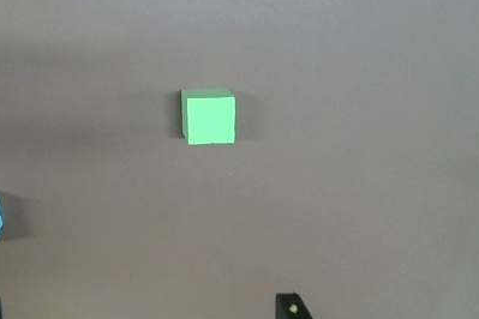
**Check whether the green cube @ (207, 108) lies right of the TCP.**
Yes.

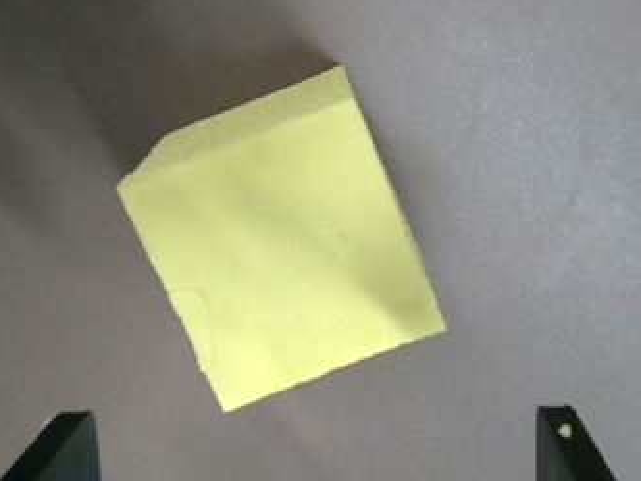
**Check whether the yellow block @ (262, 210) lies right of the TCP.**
No.

